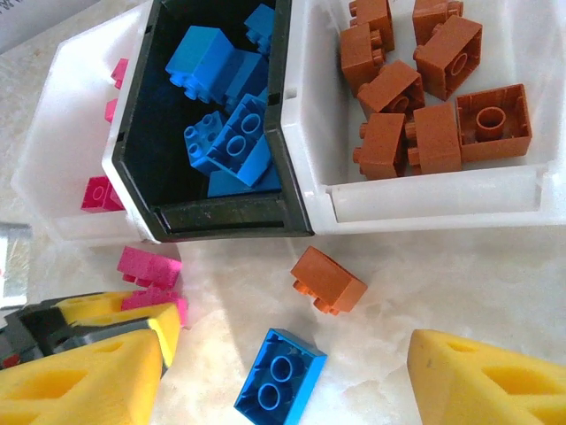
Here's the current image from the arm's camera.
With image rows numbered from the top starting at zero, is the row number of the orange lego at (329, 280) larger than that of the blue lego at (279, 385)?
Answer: No.
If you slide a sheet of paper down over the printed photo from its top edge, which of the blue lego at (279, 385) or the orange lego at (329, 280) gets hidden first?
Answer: The orange lego.
